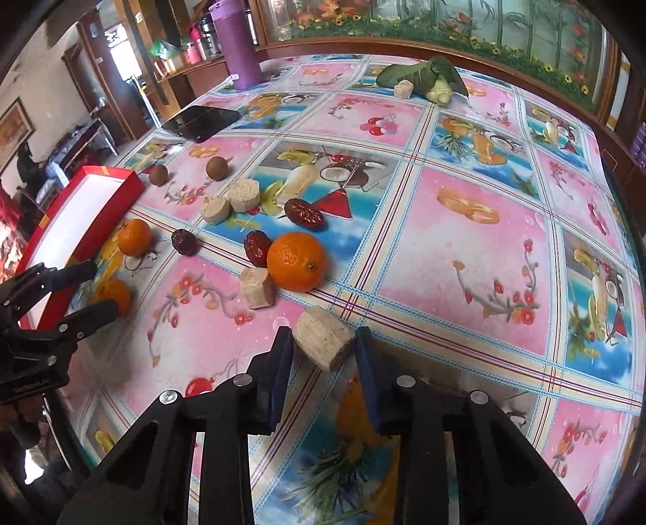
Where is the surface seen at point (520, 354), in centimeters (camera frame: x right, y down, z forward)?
(12.0, 5.1, 10.7)

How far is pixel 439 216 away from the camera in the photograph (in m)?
0.163

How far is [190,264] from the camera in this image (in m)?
0.170

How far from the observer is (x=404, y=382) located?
72 millimetres

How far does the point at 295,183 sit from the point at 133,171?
0.207 meters

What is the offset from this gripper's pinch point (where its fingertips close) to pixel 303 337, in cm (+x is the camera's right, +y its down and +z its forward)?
(-0.9, -0.5, -1.6)

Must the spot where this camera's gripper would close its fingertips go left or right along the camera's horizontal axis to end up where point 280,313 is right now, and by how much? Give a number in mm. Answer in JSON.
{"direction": "left", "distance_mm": 25}

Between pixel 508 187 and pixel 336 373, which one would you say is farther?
pixel 508 187

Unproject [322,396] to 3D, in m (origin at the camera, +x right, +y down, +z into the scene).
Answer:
(0.001, 0.065, 0.116)

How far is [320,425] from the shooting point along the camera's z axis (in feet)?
0.353

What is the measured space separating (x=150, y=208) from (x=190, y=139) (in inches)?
5.22

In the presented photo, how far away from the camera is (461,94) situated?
255 millimetres

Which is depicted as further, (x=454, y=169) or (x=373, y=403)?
(x=454, y=169)

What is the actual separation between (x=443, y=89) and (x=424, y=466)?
372 millimetres

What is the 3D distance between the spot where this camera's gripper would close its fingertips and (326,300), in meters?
0.024

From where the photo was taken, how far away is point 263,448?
103 mm

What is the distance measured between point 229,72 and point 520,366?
23.78 inches

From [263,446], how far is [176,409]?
0.230ft

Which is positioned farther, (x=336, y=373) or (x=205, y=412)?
(x=336, y=373)

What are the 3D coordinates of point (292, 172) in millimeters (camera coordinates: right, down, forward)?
(-25, -86, 206)

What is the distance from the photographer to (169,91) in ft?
4.524

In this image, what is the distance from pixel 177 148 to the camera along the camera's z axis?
28.6cm

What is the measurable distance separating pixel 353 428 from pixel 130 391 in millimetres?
153

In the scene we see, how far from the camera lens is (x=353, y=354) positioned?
4.90 inches

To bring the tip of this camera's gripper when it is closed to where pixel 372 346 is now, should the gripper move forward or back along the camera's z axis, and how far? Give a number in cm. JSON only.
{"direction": "back", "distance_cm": 3.1}

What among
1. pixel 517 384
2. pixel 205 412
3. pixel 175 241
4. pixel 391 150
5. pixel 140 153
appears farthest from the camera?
pixel 140 153

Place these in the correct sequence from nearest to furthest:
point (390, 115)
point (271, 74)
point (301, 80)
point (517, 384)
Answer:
point (517, 384)
point (390, 115)
point (301, 80)
point (271, 74)
